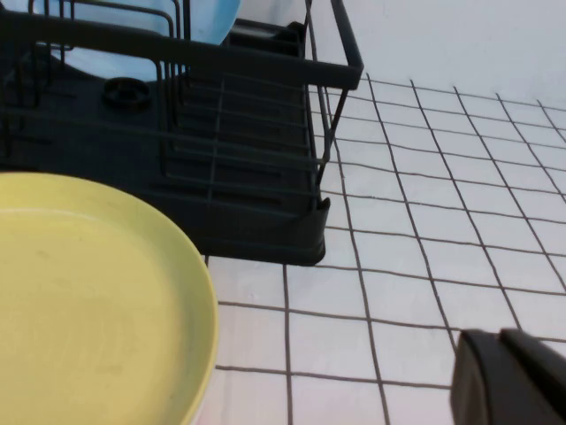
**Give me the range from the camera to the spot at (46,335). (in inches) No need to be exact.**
Maybe 10 inches.

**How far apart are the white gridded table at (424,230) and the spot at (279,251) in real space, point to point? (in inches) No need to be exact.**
Just about 5 inches.

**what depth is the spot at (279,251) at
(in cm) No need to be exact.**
About 33 centimetres from the camera.

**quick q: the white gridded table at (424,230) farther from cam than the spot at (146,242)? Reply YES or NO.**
YES

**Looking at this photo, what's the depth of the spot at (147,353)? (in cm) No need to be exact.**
The spot at (147,353) sits about 26 centimetres away.

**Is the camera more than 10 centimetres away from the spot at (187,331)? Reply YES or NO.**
YES

